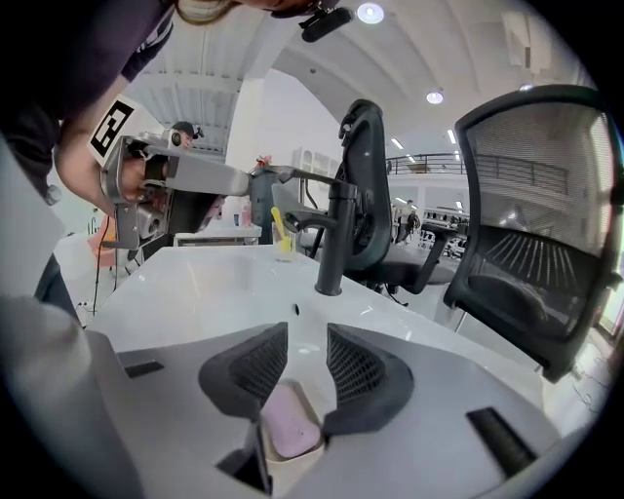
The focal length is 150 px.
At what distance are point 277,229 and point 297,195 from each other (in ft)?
3.651

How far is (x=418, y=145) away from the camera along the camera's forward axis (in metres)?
3.629

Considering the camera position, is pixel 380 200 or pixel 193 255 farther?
pixel 380 200

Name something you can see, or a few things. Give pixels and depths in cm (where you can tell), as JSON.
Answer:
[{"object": "dark faucet", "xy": [332, 243], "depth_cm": 21.8}, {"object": "beige dish", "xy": [309, 456]}]

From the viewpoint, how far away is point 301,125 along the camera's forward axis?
2277 mm

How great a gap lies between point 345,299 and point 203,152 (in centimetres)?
509.8

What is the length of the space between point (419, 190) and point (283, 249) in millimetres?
5549

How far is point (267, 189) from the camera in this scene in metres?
1.257

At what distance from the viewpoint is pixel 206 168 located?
100mm

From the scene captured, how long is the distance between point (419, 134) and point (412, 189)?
1917 mm

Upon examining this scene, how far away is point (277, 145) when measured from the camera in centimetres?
214.3

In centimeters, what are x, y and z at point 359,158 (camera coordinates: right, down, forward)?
(21.1, -40.1, 54.0)

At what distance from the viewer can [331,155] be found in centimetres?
282.0

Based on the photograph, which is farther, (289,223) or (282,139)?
(282,139)

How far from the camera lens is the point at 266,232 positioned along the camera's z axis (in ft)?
4.289

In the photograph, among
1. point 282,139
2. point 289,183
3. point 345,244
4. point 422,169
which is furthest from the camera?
point 422,169

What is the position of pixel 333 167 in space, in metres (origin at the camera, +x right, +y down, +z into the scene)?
(0.521, -1.814, 2.809)

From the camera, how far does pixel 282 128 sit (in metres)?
2.089
